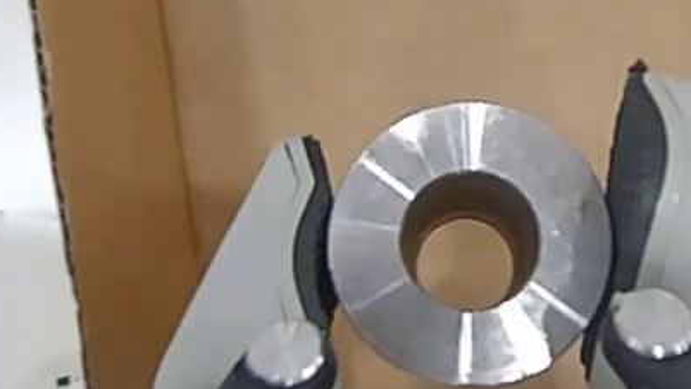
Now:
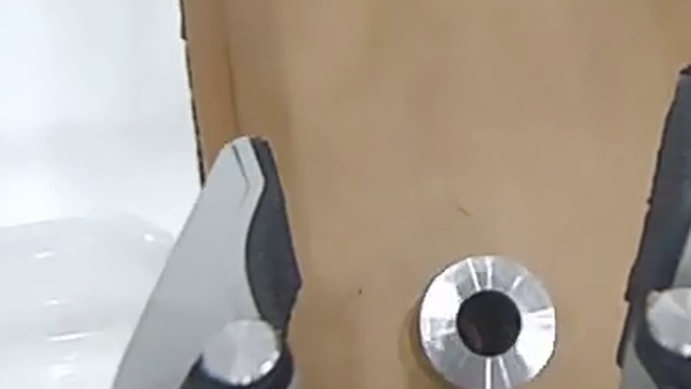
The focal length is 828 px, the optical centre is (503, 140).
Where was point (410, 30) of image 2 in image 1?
out of view
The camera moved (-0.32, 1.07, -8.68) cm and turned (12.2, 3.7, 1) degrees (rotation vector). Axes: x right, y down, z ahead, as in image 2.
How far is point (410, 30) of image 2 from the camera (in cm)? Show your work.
Match in image 1: out of view, so can't triangulate
Depth by eye ≈ 29.6 cm
